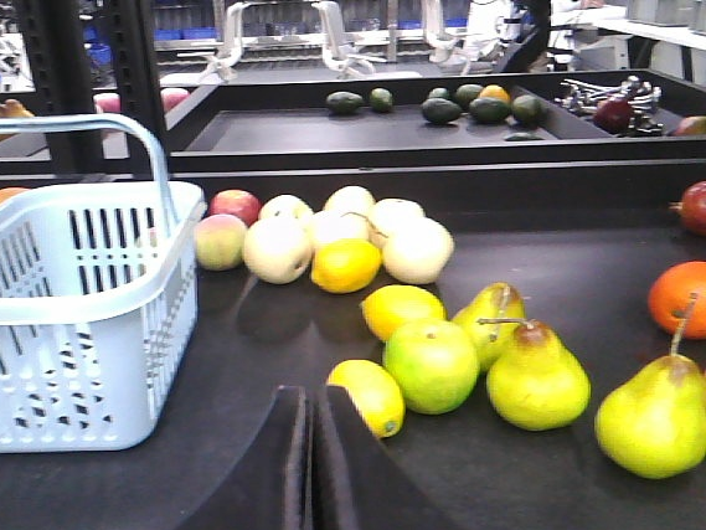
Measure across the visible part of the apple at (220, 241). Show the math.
Real span ≈ 7.6 cm
Opposite edges: (220, 214), (220, 269)
Apparent span = 269 - 214 = 55 px
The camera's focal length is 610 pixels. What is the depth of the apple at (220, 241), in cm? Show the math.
Distance from the camera = focal length × real span / apparent span = 610 × 7.6 / 55 = 84.3 cm
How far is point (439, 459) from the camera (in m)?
0.484
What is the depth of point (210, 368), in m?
0.617
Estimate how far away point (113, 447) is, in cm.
49.9
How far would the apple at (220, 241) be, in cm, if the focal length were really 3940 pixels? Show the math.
Distance from the camera = focal length × real span / apparent span = 3940 × 7.6 / 55 = 544.4 cm
